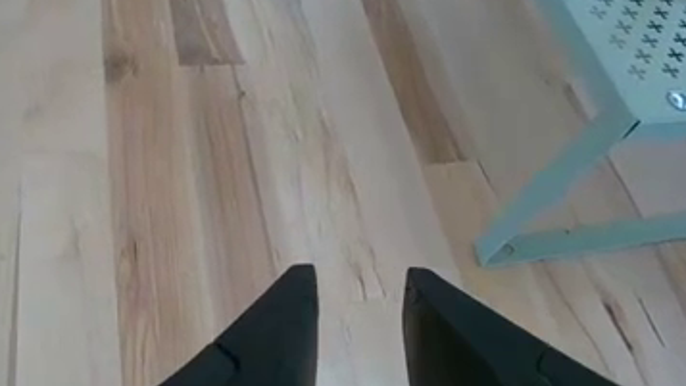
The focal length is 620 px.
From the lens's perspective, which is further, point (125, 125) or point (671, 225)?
point (671, 225)

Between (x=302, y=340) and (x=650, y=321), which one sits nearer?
(x=302, y=340)

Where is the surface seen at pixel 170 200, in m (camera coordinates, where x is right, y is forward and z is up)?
(-0.090, 0.318, -0.004)

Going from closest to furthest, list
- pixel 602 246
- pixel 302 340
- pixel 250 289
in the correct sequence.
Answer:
pixel 302 340 → pixel 250 289 → pixel 602 246

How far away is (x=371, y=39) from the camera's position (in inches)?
16.49

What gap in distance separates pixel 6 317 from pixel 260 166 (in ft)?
0.479

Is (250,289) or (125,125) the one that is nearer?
(250,289)

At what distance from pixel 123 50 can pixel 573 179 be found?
259mm

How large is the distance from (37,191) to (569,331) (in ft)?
0.926

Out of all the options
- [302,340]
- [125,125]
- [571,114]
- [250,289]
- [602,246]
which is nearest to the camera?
[302,340]

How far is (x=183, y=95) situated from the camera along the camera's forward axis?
35.6cm

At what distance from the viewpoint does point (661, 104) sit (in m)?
0.233

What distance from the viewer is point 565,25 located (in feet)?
0.829

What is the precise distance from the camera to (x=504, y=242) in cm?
32.2

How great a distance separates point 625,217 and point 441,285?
0.325m

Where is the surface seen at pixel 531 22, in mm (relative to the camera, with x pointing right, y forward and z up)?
(138, 468, 126)

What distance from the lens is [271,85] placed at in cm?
37.7

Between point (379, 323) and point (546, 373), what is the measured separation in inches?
9.64

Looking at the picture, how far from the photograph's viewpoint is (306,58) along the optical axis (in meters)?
0.395

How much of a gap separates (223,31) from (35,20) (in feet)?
0.371

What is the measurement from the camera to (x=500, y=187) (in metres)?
0.375

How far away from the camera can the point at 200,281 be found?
29.9 cm

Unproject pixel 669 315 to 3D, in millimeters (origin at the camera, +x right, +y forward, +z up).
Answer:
(179, 354, -67)
